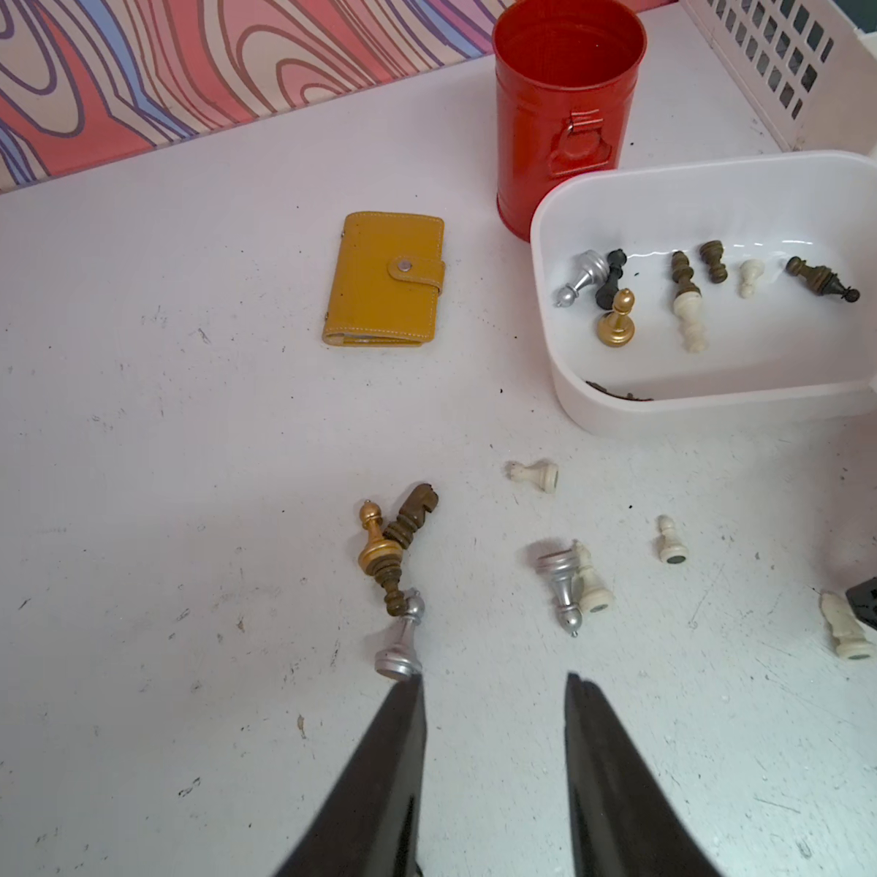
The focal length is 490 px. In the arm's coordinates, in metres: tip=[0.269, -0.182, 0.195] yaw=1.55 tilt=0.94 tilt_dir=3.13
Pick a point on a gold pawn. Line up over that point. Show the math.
Gold pawn: at (376, 546)
Spot straight below the gripper: (496, 700)
Error right in the picture ~ -0.066 m
Error up in the picture ~ 0.072 m
Picture right, in the arm's axes = (cos(yaw), sin(yaw)) = (cos(1.55), sin(1.55)) = (0.021, 1.000)
Picture up, in the arm's axes = (-sin(yaw), cos(yaw)) = (-1.000, 0.021)
Move = error right * picture right + error up * picture up = -0.066 * (0.021, 1.000) + 0.072 * (-1.000, 0.021) = (-0.073, -0.064) m
New position = tip + move = (0.269, -0.182) + (-0.073, -0.064) = (0.196, -0.246) m
Distance to move = sqrt((-0.073)**2 + (-0.064)**2) = 0.097 m
Lined up before the move (within 0.02 m)? 0.097 >= 0.02, so no
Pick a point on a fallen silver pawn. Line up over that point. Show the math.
Fallen silver pawn: at (400, 644)
Spot straight below the gripper: (496, 700)
Error right in the picture ~ -0.051 m
Error up in the picture ~ 0.024 m
Picture right, in the arm's axes = (cos(yaw), sin(yaw)) = (cos(1.55), sin(1.55)) = (0.021, 1.000)
Picture up, in the arm's axes = (-sin(yaw), cos(yaw)) = (-1.000, 0.021)
Move = error right * picture right + error up * picture up = -0.051 * (0.021, 1.000) + 0.024 * (-1.000, 0.021) = (-0.025, -0.050) m
New position = tip + move = (0.269, -0.182) + (-0.025, -0.050) = (0.244, -0.232) m
Distance to move = sqrt((-0.025)**2 + (-0.050)**2) = 0.056 m
Lined up before the move (within 0.02 m)? 0.056 >= 0.02, so no
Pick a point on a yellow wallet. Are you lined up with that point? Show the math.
Yellow wallet: at (386, 281)
Spot straight below the gripper: (496, 700)
Error right in the picture ~ -0.077 m
Error up in the picture ~ 0.252 m
Picture right, in the arm's axes = (cos(yaw), sin(yaw)) = (cos(1.55), sin(1.55)) = (0.021, 1.000)
Picture up, in the arm's axes = (-sin(yaw), cos(yaw)) = (-1.000, 0.021)
Move = error right * picture right + error up * picture up = -0.077 * (0.021, 1.000) + 0.252 * (-1.000, 0.021) = (-0.254, -0.072) m
New position = tip + move = (0.269, -0.182) + (-0.254, -0.072) = (0.015, -0.254) m
Distance to move = sqrt((-0.254)**2 + (-0.072)**2) = 0.264 m
Lined up (within 0.02 m)? 0.264 >= 0.02, so no
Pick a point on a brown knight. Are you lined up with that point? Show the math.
Brown knight: at (416, 511)
Spot straight below the gripper: (496, 700)
Error right in the picture ~ -0.046 m
Error up in the picture ~ 0.092 m
Picture right, in the arm's axes = (cos(yaw), sin(yaw)) = (cos(1.55), sin(1.55)) = (0.021, 1.000)
Picture up, in the arm's axes = (-sin(yaw), cos(yaw)) = (-1.000, 0.021)
Move = error right * picture right + error up * picture up = -0.046 * (0.021, 1.000) + 0.092 * (-1.000, 0.021) = (-0.093, -0.044) m
New position = tip + move = (0.269, -0.182) + (-0.093, -0.044) = (0.176, -0.226) m
Distance to move = sqrt((-0.093)**2 + (-0.044)**2) = 0.103 m
Lined up (within 0.02 m)? 0.103 >= 0.02, so no
